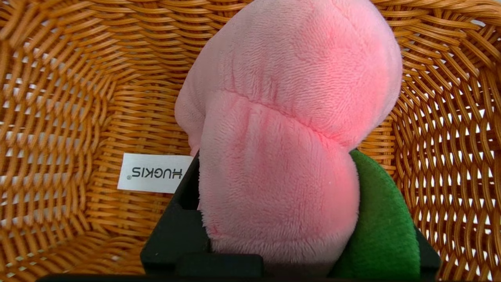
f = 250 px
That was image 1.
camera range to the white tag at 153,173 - 18.8 cm
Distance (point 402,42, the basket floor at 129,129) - 20.2 cm
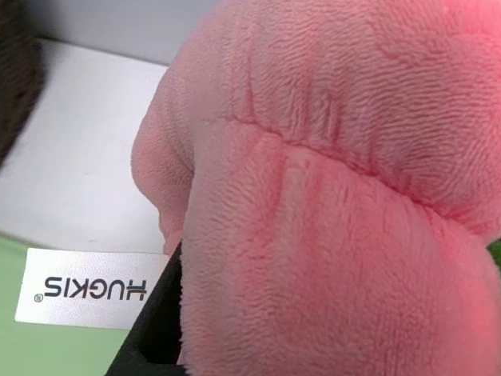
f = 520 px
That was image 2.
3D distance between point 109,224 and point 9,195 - 7.8 cm
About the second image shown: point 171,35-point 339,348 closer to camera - Point 339,348
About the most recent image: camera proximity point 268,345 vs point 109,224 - Point 268,345
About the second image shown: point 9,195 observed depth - 37.4 cm
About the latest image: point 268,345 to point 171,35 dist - 35.0 cm
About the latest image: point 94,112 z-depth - 40.8 cm
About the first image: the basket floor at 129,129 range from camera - 19.8 cm
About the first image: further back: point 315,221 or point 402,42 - Point 402,42
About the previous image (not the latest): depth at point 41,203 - 15.6 cm
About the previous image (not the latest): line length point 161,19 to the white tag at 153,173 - 10.6 cm
